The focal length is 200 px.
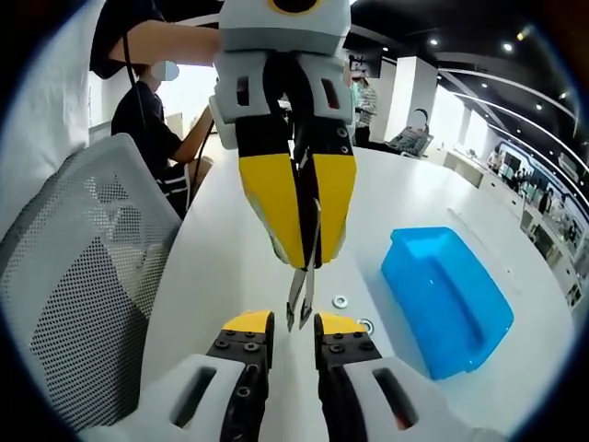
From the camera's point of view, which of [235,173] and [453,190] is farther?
[453,190]

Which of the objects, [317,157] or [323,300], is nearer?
[317,157]

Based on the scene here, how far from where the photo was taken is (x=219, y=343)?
0.067 meters

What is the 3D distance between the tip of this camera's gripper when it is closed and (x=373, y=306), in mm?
89

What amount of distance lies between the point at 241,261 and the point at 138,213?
14.7 centimetres

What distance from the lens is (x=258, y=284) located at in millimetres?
183

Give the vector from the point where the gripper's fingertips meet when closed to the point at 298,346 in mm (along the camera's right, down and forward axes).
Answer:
(-2, 37, 11)

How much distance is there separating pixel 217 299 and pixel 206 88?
14.351 ft

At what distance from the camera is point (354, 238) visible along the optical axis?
0.258 metres

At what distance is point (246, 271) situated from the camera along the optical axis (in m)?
0.195

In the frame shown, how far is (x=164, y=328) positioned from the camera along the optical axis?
12.6 centimetres

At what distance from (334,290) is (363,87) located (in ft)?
7.206

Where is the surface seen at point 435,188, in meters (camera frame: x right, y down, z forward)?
(0.440, -0.116, 0.489)

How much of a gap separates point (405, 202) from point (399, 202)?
0.056ft

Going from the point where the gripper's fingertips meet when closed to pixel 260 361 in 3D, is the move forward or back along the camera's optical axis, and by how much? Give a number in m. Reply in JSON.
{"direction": "back", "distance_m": 0.065}

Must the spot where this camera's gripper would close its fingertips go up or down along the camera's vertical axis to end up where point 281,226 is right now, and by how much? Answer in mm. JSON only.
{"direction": "up", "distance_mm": 61}

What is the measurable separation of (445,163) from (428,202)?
110.09 inches

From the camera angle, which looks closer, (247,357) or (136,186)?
(247,357)

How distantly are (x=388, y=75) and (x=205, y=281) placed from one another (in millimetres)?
4897

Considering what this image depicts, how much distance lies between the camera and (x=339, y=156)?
8.1 centimetres

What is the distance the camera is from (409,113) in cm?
300.7

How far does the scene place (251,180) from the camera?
71 mm

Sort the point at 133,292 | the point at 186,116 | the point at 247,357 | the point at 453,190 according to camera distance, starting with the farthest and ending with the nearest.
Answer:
the point at 186,116
the point at 453,190
the point at 133,292
the point at 247,357

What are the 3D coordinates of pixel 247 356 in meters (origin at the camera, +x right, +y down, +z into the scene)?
(-0.019, 0.052, 0.062)

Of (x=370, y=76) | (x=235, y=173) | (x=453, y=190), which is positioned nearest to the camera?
(x=235, y=173)

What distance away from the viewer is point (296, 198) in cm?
7.4

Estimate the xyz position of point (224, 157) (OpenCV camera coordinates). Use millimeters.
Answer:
(-192, -183, 476)
